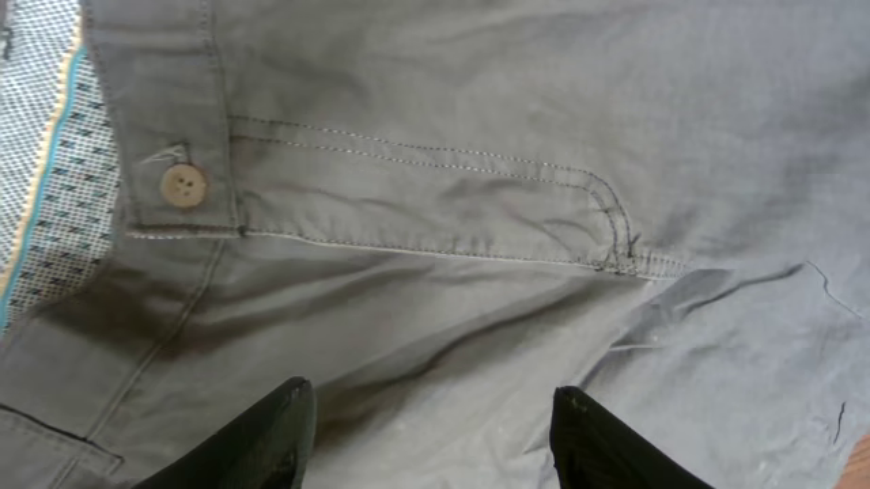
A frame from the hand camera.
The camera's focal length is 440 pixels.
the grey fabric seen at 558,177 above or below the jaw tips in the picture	above
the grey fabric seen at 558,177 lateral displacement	58 mm right
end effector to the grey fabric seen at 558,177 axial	131 mm
